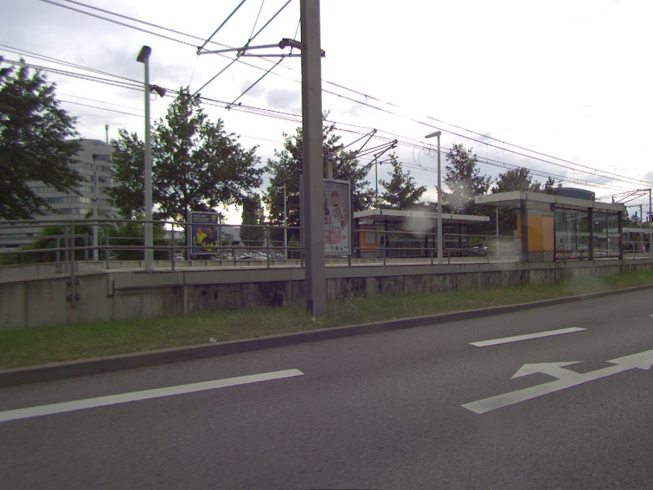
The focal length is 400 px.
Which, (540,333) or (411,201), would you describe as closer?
(540,333)

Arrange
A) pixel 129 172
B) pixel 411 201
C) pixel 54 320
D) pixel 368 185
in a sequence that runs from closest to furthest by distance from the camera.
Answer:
pixel 54 320, pixel 129 172, pixel 368 185, pixel 411 201

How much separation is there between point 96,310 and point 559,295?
11492mm

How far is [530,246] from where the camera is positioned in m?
15.4

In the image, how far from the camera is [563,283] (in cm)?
1372

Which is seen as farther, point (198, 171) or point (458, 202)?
point (458, 202)

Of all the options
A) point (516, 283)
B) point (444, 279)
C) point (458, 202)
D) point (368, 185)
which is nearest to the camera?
point (444, 279)

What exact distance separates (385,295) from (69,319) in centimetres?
633

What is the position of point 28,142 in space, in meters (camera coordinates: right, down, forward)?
(-17.66, -5.83, 24.76)

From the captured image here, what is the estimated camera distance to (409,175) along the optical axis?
4594 centimetres

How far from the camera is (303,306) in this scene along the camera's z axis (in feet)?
26.8

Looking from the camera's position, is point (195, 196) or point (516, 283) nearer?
point (516, 283)

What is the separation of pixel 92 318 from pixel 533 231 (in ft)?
49.0

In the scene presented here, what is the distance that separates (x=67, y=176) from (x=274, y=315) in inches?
1077

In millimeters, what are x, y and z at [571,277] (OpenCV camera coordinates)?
(9541, 1209, 15241)

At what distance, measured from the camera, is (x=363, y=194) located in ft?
120

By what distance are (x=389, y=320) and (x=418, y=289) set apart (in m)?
4.06

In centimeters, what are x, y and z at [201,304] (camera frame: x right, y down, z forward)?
(-248, 113, 813)

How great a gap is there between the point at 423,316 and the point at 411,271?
366 cm

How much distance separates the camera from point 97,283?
22.9ft

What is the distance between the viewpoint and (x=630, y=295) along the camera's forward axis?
11.9 m

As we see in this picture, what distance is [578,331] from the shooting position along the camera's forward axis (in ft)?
22.8

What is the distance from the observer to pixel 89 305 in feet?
22.6
